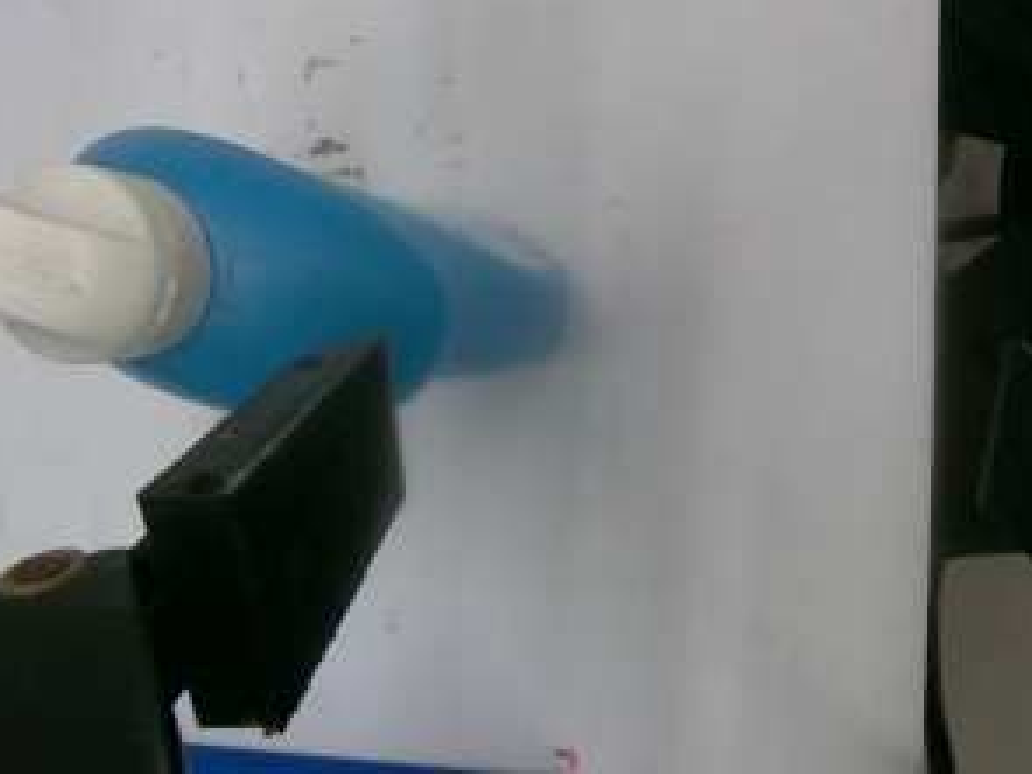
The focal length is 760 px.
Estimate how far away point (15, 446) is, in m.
0.342
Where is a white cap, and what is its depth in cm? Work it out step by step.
Pixel: (40, 264)
Edges: (64, 166), (64, 358)
Span in the image = 358 - 166 = 192 px
True span ≈ 3.1 cm
Distance from the camera = focal length × true span / span in the image = 760 × 3.1 / 192 = 12.3 cm
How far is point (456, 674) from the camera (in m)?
0.325
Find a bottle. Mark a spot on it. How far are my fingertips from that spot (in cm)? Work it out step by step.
Where the fingertips would meet: at (681, 404), depth ≈ 11.4 cm
Bottle: at (309, 285), depth ≈ 14.1 cm
Ahead = object depth - fingertip depth = 14.1 - 11.4 = 2.7 cm
Right of the fingertips ≈ -6.7 cm
Down from the fingertips ≈ -2.0 cm
Total distance = √(ahead² + right² + down²) = √(2.7² + (-6.7)² + (-2.0)²) = 7.5 cm
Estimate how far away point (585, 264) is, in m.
0.302
